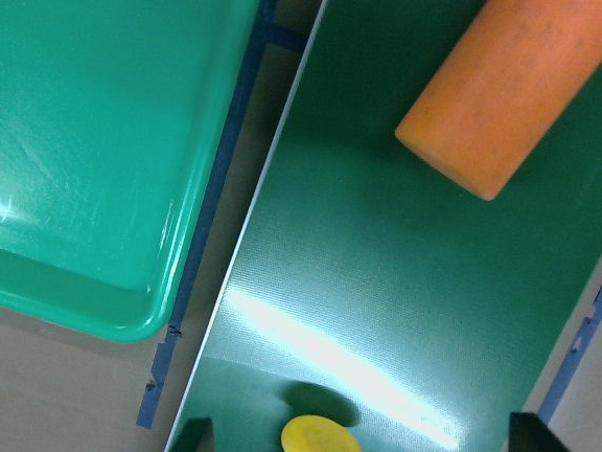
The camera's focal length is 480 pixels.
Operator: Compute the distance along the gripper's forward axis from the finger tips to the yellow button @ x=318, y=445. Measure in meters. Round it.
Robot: 0.06 meters
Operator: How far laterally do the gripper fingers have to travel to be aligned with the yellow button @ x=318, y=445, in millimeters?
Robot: left by 14 millimeters
